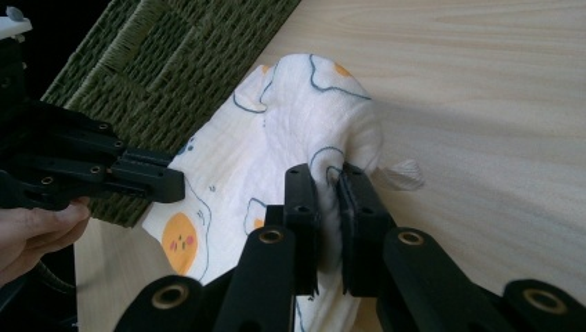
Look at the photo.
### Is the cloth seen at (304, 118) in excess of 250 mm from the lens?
No.

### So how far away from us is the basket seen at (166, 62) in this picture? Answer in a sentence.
Relative to the camera, the basket seen at (166, 62) sits at a depth of 304 mm.

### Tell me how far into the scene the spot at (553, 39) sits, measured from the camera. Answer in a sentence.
From the viewpoint of this photo, the spot at (553, 39) is 158 mm away.

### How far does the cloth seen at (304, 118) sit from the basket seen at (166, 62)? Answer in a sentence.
The basket seen at (166, 62) and the cloth seen at (304, 118) are 242 mm apart.

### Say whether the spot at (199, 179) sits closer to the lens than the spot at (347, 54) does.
Yes.

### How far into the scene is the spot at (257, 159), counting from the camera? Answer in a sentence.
The distance between the lens and the spot at (257, 159) is 160 mm.

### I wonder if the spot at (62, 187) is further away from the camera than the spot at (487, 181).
Yes.

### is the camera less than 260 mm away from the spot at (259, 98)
Yes.

